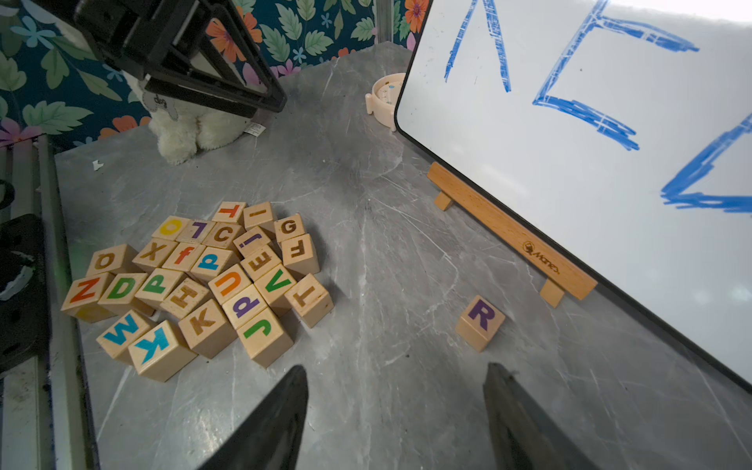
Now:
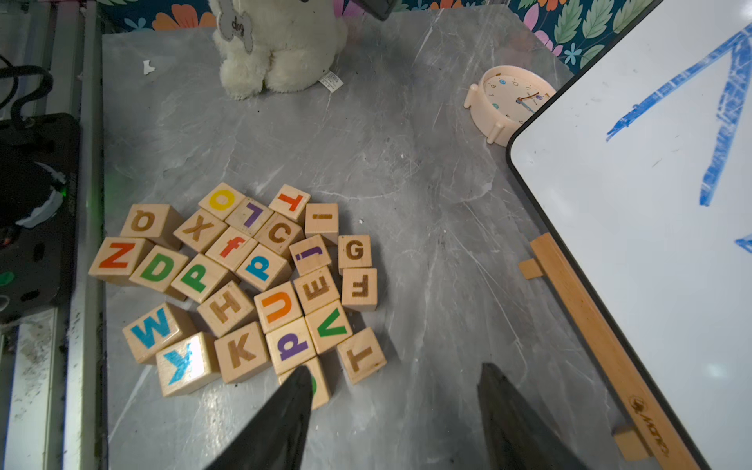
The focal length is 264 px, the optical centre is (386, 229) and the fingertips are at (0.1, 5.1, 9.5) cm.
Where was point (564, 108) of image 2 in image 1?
[416, 75]
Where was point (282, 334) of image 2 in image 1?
[235, 300]
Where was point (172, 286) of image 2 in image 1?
[136, 297]
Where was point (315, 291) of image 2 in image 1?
[259, 263]
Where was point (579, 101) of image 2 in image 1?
[421, 66]
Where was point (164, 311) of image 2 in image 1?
[131, 315]
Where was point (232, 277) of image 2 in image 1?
[187, 275]
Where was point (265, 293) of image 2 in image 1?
[217, 277]
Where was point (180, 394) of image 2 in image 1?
[157, 380]
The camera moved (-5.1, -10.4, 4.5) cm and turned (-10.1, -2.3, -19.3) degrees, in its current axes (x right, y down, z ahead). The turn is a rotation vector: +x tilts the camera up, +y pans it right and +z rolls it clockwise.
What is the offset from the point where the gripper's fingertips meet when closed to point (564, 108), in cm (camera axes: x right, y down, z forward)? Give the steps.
In image 1: (416, 75)
Lens distortion: small
Corrected for the turn = (416, 75) rotated by (10.1, 2.3, 19.3) degrees = (496, 28)
Disparity in y = 28 - 108 = -80 px
Pixels from centre = 28 - 229 = -201 px
Depth = (focal length * move down - pixels from centre * move ahead) / disparity = (264 * (-10.4) - (-201) * 4.5) / (-80) = (-2745.6 - (-904.5)) / (-80) = -1841.1 / (-80) = 23.0 cm
Right of the camera: about 15.5 cm
Down from the camera: about -9.9 cm
Offset = (right, down, depth) - fingertips = (15.5, -9.9, 23.0) - (0.1, 5.1, 9.5) = (15.4, -15.0, 13.5) cm
Would closing now pinch that exact spot? no
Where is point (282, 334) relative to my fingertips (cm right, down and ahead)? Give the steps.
In image 1: (235, 300)
Lens distortion: small
Corrected for the turn = (235, 300) rotated by (10.1, 2.3, 19.3) degrees = (244, 202)
Disparity in y = 202 - 334 = -132 px
Pixels from centre = 202 - 229 = -27 px
Depth = (focal length * move down - pixels from centre * move ahead) / disparity = (264 * (-10.4) - (-27) * 4.5) / (-132) = (-2745.6 - (-121.5)) / (-132) = -2624.1 / (-132) = 19.9 cm
Right of the camera: about -7.9 cm
Down from the camera: about 7.4 cm
Offset = (right, down, depth) - fingertips = (-7.9, 7.4, 19.9) - (0.1, 5.1, 9.5) = (-8.0, 2.3, 10.4) cm
Would closing now pinch that exact spot? no
